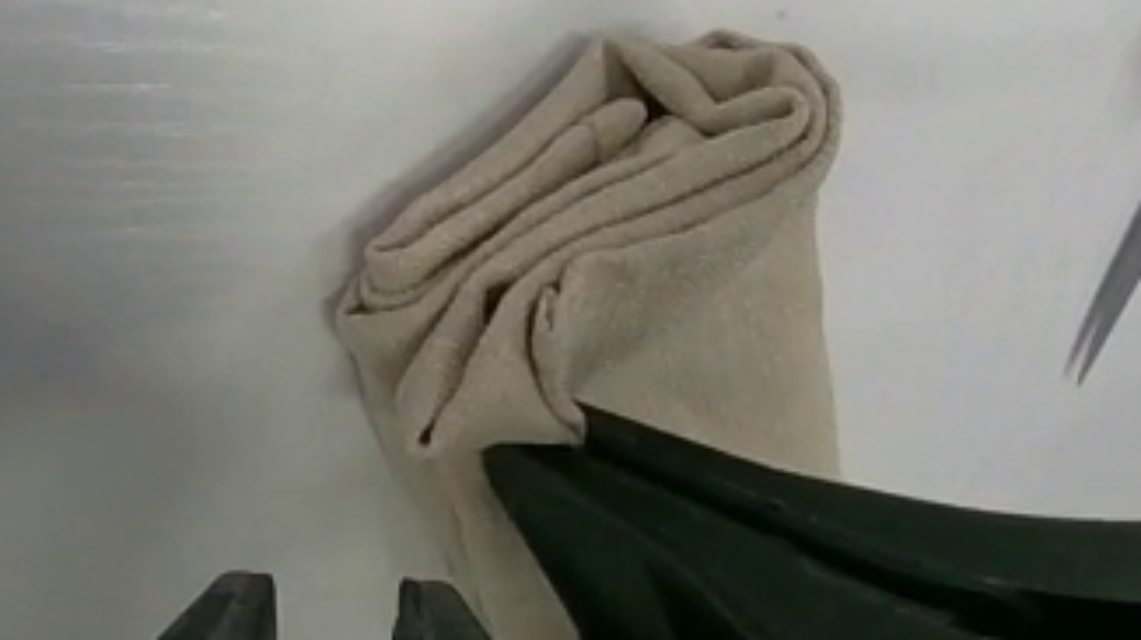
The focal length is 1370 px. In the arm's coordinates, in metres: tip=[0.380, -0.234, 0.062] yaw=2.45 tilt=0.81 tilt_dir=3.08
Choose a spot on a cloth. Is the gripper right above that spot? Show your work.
Cloth: pixel (624, 264)
Going straight down, the gripper lands at: (102, 450)
Offset right in the picture ≈ 0.073 m
Offset up in the picture ≈ 0.017 m
Picture right, in the arm's axes = (cos(yaw), sin(yaw)) = (cos(2.45), sin(2.45)) = (-0.770, 0.638)
Picture up, in the arm's axes = (-sin(yaw), cos(yaw)) = (-0.638, -0.770)
Move = offset right × picture right + offset up × picture up = 0.073 × (-0.770, 0.638) + 0.017 × (-0.638, -0.770) = (-0.067, 0.033) m
Goal = tip + move = (0.380, -0.234) + (-0.067, 0.033) = (0.313, -0.201) m
Distance to move = √((-0.067)² + 0.033²) = 0.075 m
Lined up (within 0.02 m)? 0.075 ≥ 0.02, so no
